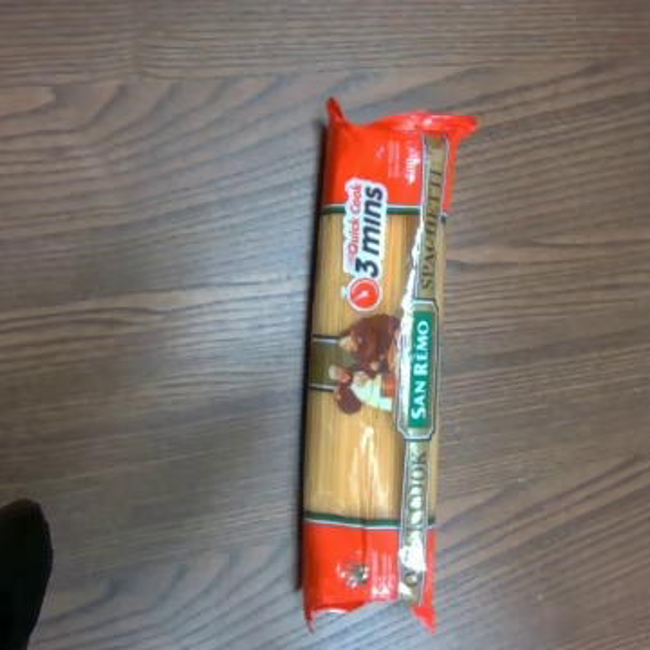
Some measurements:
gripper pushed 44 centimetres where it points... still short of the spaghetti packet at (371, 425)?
No.
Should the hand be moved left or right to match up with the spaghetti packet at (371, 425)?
Right.
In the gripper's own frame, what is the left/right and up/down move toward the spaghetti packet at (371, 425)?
1.4 centimetres right, then 12.5 centimetres down.
